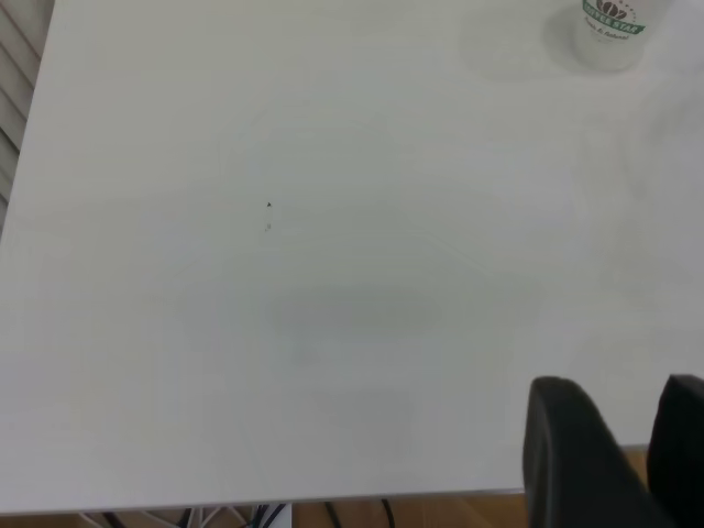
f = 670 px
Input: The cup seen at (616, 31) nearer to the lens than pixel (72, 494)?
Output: no
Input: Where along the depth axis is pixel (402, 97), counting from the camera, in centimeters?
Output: 60.5 cm, roughly.
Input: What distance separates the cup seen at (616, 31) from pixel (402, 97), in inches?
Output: Roughly 7.2 in.
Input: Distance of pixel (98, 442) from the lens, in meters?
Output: That's 0.482 m.
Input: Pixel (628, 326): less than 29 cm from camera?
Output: no
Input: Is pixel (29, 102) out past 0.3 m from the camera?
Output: yes
